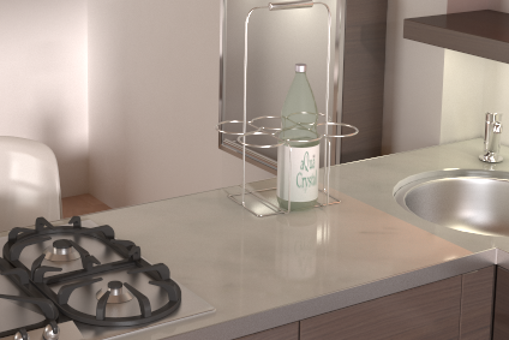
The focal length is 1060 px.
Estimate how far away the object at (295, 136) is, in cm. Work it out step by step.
Edge pixels: (301, 63), (297, 209)
Actual span ≈ 31.9 cm
Span in the image = √((301 − 297)² + (209 − 63)²) = 146 px
Distance = focal length × actual span / span in the image = 1060 × 31.9 / 146 = 231.6 cm
